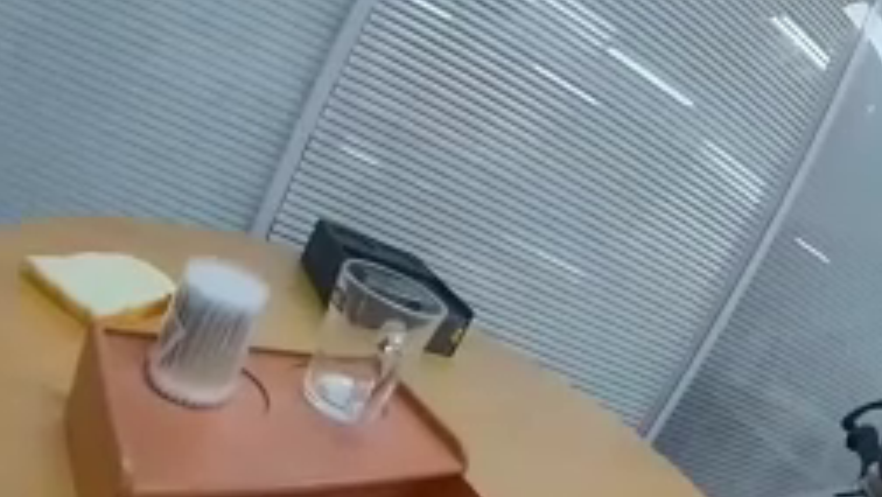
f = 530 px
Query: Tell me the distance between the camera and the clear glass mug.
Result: Looks like 336 millimeters.
